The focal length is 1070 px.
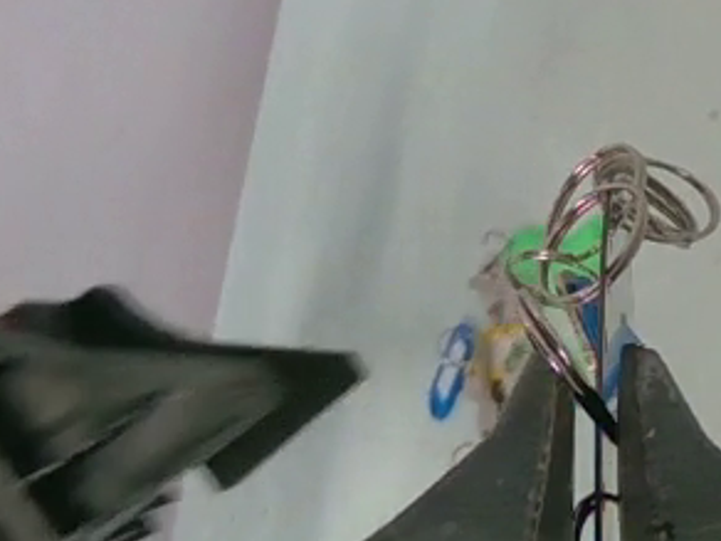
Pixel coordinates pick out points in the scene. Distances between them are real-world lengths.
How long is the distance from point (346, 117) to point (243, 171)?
9.80 inches

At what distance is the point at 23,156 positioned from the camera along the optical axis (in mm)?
854

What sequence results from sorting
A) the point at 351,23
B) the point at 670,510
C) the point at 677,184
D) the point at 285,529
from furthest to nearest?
the point at 351,23 > the point at 285,529 > the point at 677,184 > the point at 670,510

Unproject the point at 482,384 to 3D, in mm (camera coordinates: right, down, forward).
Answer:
(55, 50, 469)

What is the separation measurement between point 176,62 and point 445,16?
36.1 centimetres

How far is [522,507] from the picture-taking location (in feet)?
0.289

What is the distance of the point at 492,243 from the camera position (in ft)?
1.616

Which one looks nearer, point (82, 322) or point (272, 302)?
point (82, 322)

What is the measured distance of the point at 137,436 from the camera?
13.84 inches

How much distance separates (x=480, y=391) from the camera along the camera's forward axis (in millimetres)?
474

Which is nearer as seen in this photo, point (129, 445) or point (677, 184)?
point (129, 445)

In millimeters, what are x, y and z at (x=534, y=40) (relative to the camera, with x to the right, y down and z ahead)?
(82, -108, 493)

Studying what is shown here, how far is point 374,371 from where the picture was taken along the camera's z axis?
22.73 inches

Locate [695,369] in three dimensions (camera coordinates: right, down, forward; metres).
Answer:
(0.114, 0.034, 0.351)

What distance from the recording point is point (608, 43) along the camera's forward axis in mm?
438

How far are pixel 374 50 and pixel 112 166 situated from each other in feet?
0.953

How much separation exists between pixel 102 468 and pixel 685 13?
0.260 metres

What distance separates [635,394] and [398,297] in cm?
45.6

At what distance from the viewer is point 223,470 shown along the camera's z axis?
455 millimetres

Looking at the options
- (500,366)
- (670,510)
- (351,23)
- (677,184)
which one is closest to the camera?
(670,510)

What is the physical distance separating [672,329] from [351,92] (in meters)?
0.364

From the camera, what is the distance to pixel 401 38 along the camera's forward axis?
63.3cm

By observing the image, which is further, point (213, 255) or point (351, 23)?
point (213, 255)
